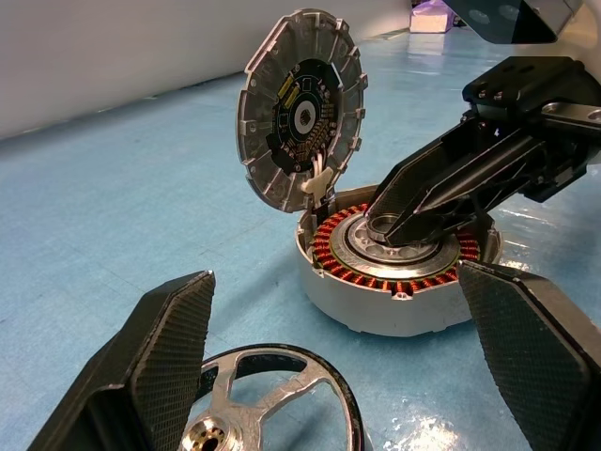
Relative to the camera, point <286, 87> is deeper than point <199, 288> by 55 mm.
Between point <349, 144> and point <384, 363>, the one lying at greater depth is point <349, 144>.
Measured from the camera, point <64, 314> is 178 mm away.
From where the picture was taken, point <541, 353> is about 69 mm away.
Point <64, 314> and point <541, 353> sit about 195 mm from each other.
